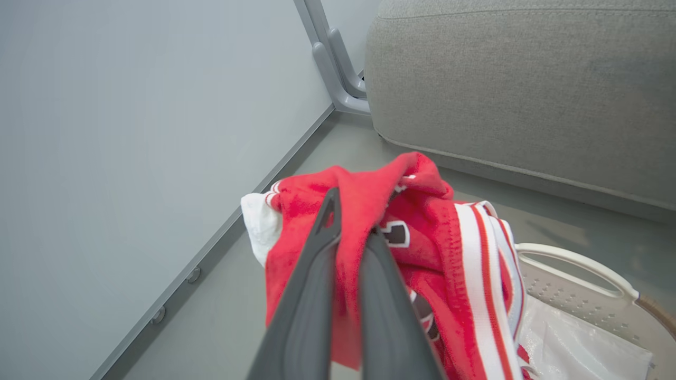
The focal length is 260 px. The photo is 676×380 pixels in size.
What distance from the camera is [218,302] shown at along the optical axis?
1.655ft

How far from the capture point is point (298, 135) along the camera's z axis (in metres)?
0.638

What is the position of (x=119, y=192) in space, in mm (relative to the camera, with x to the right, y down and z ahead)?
(-329, 15, 378)

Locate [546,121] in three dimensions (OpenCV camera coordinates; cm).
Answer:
(24.7, -7.3, 30.0)

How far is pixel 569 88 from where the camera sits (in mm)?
266

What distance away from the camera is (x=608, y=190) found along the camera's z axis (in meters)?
0.318

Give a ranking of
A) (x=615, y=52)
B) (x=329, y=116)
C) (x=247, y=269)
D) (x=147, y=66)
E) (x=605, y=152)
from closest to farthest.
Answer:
1. (x=615, y=52)
2. (x=605, y=152)
3. (x=147, y=66)
4. (x=247, y=269)
5. (x=329, y=116)

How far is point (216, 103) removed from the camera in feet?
1.502

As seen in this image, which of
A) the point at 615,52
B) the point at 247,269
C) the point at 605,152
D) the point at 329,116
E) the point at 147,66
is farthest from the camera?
the point at 329,116

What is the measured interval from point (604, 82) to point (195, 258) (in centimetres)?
66.1

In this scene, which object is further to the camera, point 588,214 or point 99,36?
point 588,214

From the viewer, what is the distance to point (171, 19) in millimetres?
369

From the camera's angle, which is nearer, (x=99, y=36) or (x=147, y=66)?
(x=99, y=36)

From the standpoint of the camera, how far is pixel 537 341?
29.0 centimetres

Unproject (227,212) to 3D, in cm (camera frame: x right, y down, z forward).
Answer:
(-23.1, 6.4, 54.1)

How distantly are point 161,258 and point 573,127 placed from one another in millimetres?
642

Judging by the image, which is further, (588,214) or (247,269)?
(247,269)

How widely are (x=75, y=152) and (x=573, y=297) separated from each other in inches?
24.88

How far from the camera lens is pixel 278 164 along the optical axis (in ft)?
2.007

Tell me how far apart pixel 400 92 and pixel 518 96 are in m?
0.157

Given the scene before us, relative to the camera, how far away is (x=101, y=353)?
411mm

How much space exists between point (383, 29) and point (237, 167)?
1.200 ft

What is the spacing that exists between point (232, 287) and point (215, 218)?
0.465 ft
